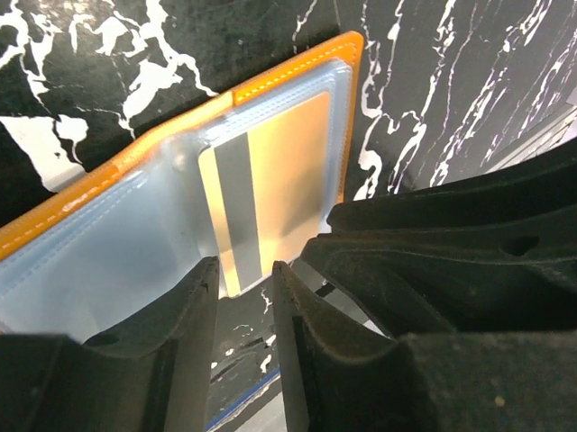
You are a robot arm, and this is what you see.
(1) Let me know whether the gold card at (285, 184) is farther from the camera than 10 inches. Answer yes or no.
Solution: No.
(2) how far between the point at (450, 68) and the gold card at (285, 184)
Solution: Roughly 5.3 inches.
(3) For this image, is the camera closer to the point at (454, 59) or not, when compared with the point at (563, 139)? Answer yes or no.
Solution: Yes.
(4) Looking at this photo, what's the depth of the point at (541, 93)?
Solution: Roughly 15.3 inches.
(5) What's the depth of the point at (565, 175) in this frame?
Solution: Roughly 5.4 inches.
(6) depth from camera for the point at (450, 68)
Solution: Roughly 8.9 inches.
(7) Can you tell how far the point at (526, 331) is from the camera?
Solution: Roughly 5.2 inches.
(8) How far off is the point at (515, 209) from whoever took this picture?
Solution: Roughly 5.8 inches.
